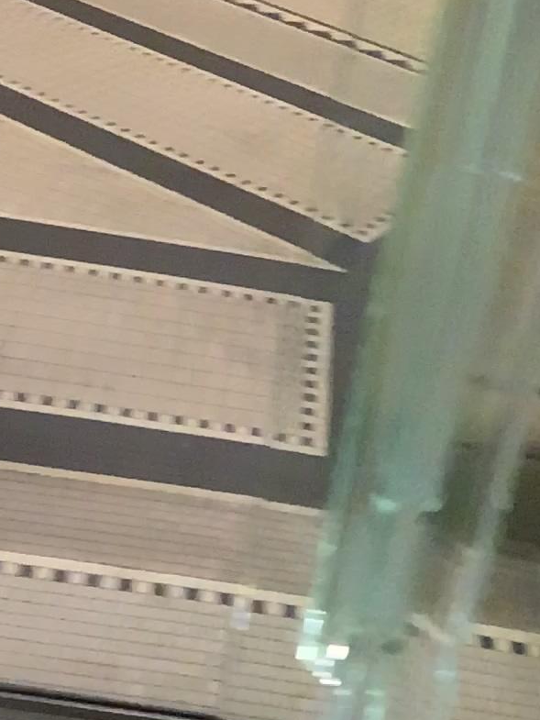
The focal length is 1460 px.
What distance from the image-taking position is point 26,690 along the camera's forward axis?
5.61 feet

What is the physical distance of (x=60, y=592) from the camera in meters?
1.91

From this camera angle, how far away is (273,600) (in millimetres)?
1954

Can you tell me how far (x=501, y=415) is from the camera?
3.49ft

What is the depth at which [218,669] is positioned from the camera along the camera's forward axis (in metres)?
1.82

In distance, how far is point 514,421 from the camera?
108cm

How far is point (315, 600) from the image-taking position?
55.7 inches

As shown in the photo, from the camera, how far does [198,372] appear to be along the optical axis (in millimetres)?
1437

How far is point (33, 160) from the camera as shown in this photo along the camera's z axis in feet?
4.43
